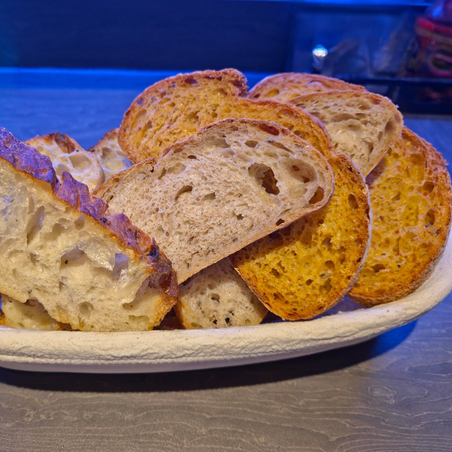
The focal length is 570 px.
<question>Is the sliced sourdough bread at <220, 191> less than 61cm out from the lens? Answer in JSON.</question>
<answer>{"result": true}</answer>
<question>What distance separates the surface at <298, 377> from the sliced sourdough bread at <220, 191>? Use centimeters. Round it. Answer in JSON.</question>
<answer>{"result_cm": 10}</answer>
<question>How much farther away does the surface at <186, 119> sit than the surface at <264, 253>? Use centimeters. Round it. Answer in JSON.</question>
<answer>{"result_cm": 6}</answer>
